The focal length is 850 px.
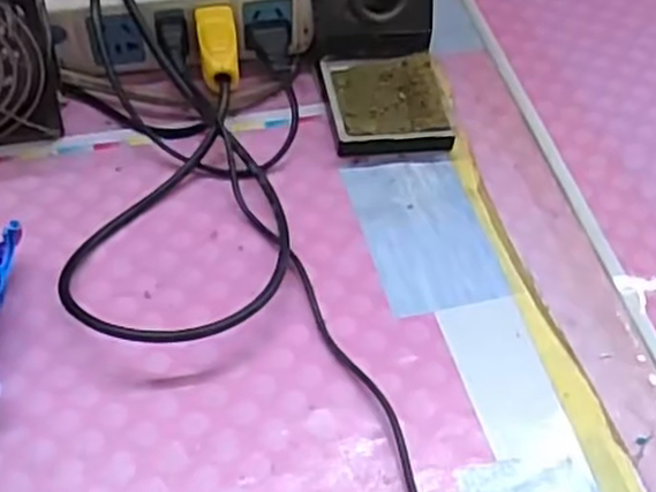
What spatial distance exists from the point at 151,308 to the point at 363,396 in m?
0.11

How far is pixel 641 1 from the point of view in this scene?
0.58m

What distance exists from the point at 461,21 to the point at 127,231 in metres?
0.28

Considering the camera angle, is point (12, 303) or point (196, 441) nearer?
point (196, 441)

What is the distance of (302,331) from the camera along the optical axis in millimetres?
410

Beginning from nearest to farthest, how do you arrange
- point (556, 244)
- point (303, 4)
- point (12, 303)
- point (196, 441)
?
1. point (196, 441)
2. point (12, 303)
3. point (556, 244)
4. point (303, 4)

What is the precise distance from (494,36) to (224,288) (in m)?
0.27

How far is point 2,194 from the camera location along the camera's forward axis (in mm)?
458

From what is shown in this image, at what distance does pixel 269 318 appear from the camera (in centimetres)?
41.4

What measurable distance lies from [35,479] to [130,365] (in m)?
0.07

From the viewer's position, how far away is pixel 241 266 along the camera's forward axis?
1.421 ft

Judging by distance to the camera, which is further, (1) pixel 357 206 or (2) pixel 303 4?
(2) pixel 303 4

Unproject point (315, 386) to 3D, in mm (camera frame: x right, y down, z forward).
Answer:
(-6, 65, 392)

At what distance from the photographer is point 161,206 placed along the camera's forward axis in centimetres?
45.6

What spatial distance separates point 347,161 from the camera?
19.15 inches

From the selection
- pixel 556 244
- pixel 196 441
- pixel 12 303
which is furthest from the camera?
pixel 556 244

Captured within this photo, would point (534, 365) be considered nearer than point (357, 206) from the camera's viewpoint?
Yes

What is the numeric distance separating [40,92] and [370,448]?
26.1 centimetres

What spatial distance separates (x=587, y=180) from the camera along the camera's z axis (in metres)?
0.49

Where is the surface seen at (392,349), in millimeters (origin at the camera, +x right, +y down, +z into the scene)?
(31, 50, 404)

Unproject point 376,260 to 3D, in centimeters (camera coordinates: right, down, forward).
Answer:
(2.5, 0.8, 44.0)

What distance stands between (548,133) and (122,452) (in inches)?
12.16

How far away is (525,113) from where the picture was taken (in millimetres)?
524
